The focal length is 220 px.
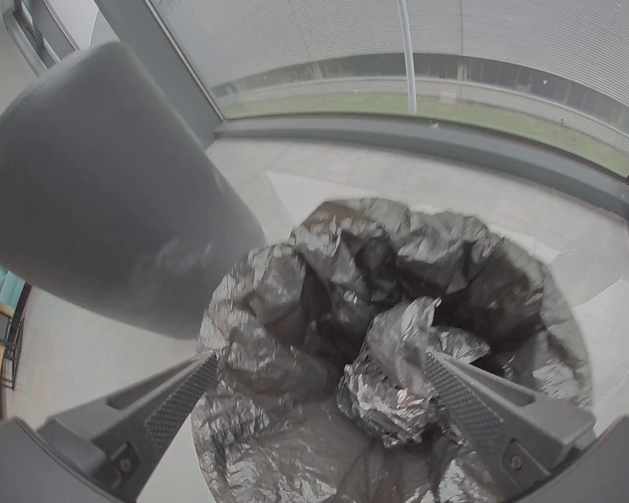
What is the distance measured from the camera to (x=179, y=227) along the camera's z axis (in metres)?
0.230

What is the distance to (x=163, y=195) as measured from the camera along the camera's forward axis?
0.206m

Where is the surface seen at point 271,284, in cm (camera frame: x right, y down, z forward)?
(-2.7, 2.0, 13.4)

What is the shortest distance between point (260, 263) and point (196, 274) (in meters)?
0.173

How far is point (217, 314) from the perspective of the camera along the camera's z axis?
0.436ft

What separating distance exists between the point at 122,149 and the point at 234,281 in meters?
0.176

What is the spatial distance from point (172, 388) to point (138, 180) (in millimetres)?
210

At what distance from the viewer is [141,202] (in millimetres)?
188

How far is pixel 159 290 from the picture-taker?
238 mm

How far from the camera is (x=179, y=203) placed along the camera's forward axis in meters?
0.225

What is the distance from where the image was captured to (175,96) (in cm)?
65.0

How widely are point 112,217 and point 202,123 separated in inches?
33.46

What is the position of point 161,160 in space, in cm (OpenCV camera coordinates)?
(-16.3, -9.6, 19.7)

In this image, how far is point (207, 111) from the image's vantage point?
0.780 meters

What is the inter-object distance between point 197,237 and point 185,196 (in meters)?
0.052

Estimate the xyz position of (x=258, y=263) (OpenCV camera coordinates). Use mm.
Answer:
(-36, 8, 140)

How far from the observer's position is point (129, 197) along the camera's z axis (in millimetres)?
176
